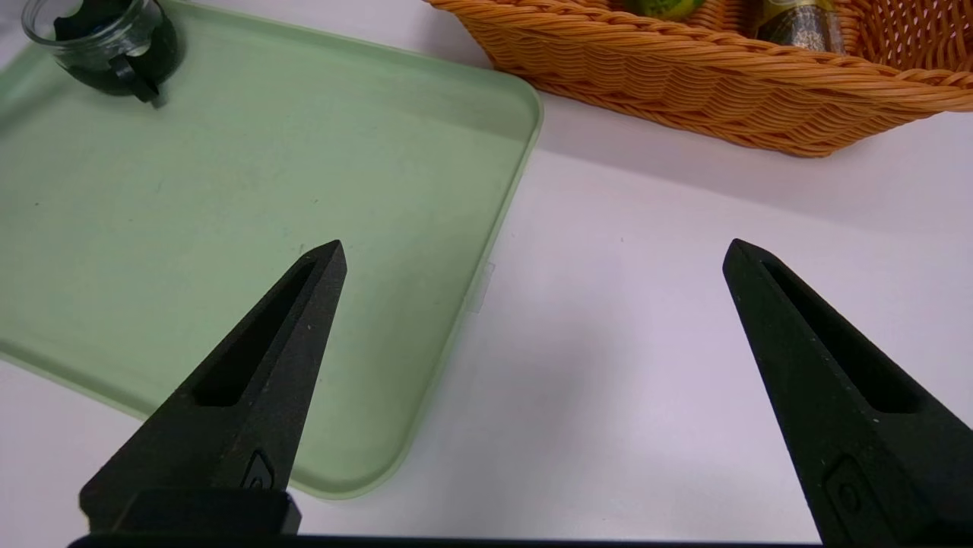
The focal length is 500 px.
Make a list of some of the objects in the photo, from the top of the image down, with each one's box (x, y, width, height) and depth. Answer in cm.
1. brown wicker basket: [426, 0, 547, 157]; 27.2 cm
2. green tray: [0, 2, 541, 496]; 30.0 cm

